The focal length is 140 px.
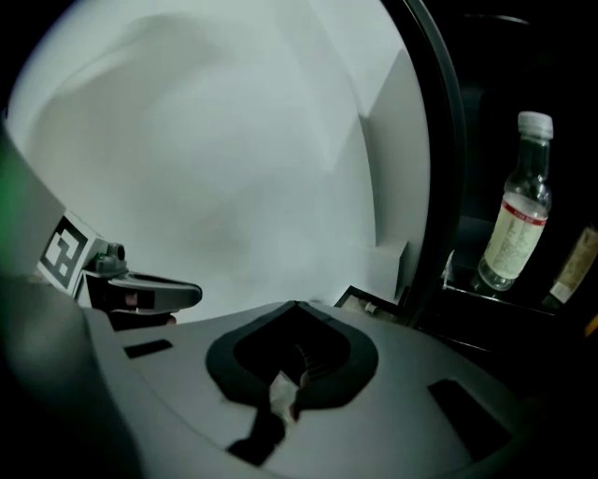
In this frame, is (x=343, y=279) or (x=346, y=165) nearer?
(x=346, y=165)

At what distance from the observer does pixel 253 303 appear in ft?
1.280

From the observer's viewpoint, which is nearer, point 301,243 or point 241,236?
point 241,236

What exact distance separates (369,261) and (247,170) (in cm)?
57.0

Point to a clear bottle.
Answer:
[515,230]

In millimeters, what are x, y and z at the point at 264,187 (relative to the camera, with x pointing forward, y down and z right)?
(356, -127, -88)

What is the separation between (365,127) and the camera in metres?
0.345

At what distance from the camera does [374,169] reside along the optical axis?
412 mm

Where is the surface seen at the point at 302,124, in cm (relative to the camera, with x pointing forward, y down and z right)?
(38.0, -35.2, 1.3)

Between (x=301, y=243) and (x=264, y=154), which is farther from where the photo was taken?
(x=301, y=243)

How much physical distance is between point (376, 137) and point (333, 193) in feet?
0.808

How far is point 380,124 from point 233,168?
0.447 meters

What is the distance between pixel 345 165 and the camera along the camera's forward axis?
430 mm

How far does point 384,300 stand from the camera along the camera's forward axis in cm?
60.8

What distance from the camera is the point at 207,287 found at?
0.301 m

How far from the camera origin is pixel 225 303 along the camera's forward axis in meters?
0.334

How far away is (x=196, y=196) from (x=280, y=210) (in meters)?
0.219

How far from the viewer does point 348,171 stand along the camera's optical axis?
437 mm
